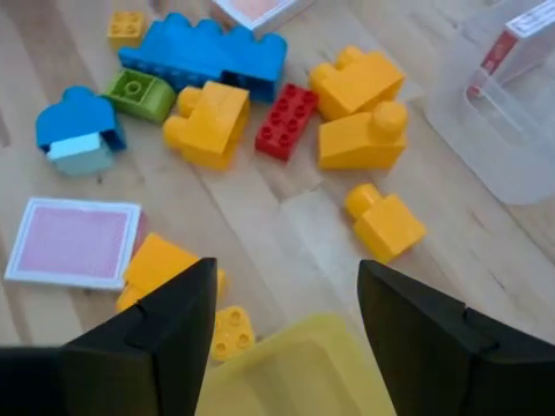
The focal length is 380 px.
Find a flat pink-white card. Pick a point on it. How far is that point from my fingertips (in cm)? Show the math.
Where the fingertips would meet: at (290, 273), depth ≈ 10.9 cm
Flat pink-white card: at (74, 242), depth ≈ 28.1 cm
Forward = object depth − fingertip depth = 28.1 − 10.9 = 17.2 cm
Right of the fingertips ≈ -14.5 cm
Down from the fingertips ≈ 0.6 cm
Distance = √(forward² + right² + down²) = √(17.2² + (-14.5)² + 0.6²) = 22.5 cm
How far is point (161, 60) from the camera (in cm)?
32.8
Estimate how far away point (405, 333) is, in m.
0.079
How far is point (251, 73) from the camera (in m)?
0.321
